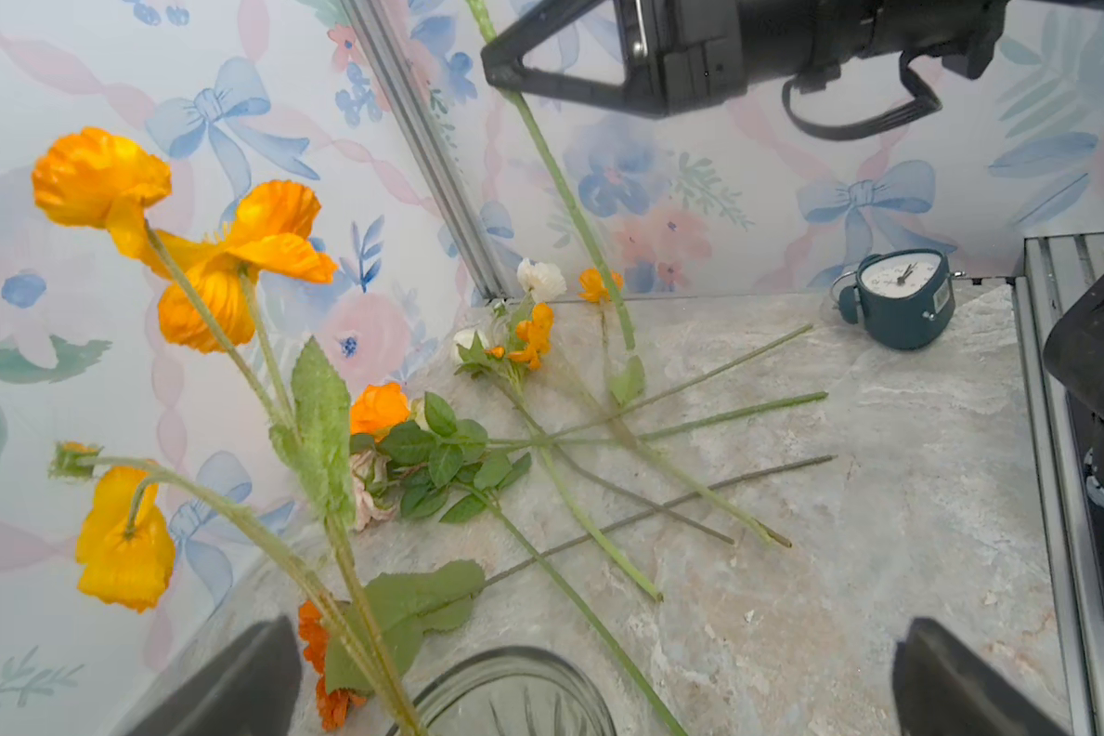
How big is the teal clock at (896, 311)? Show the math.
Actual span ≈ 9.0 cm
Edge pixels: (888, 254), (902, 350)
Span in the image = √((902 − 888)² + (350 − 254)²) = 97 px
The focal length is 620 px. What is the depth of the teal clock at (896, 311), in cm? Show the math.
Distance = focal length × actual span ÷ span in the image = 620 × 9.0 ÷ 97 = 57.5 cm
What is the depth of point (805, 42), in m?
0.241
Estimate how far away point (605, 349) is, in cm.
74.8
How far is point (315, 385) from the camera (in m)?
0.236
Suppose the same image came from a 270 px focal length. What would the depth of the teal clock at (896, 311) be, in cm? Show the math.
Distance = focal length × actual span ÷ span in the image = 270 × 9.0 ÷ 97 = 25.1 cm
